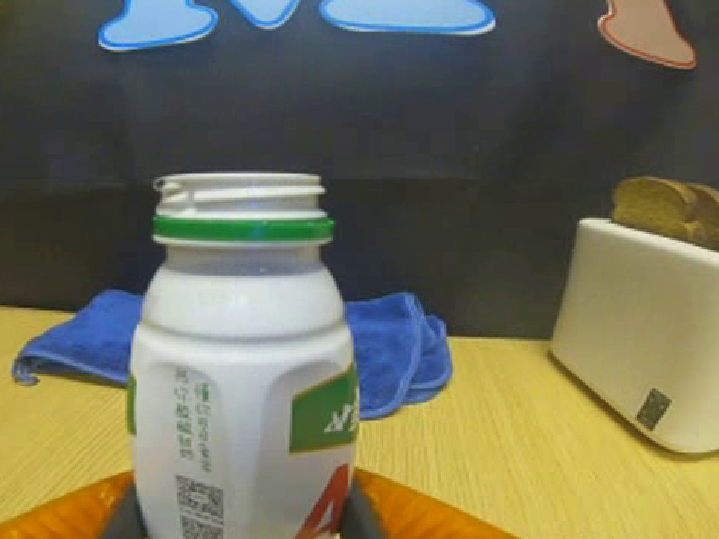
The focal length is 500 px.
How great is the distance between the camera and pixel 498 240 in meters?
0.441

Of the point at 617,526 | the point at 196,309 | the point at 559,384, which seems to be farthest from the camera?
the point at 559,384

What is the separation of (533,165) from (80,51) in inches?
18.06

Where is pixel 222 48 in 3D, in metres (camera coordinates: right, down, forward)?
(-0.109, -0.226, 0.380)

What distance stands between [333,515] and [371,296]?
0.351m

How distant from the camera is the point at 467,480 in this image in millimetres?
248

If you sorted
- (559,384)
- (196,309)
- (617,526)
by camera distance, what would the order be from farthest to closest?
1. (559,384)
2. (617,526)
3. (196,309)

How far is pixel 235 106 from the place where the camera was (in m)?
0.400

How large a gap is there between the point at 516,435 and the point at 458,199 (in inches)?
9.20

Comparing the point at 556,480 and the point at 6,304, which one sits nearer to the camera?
the point at 556,480

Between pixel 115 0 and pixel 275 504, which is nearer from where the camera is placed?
pixel 275 504

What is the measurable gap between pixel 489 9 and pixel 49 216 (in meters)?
0.496

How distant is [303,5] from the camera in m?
0.369

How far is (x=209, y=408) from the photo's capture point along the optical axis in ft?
0.296

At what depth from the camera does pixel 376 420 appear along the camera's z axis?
314 mm

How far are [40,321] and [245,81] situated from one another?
34.2 cm

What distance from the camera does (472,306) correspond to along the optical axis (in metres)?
0.466

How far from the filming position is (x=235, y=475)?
0.094 m

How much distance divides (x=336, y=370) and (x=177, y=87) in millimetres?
392

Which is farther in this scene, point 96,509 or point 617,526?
point 617,526

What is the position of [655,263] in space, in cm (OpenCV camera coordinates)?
(20.5, -0.9, 28.8)

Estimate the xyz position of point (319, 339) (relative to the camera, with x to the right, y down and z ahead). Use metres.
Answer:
(-0.008, 0.016, 0.099)

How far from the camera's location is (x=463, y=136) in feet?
1.345
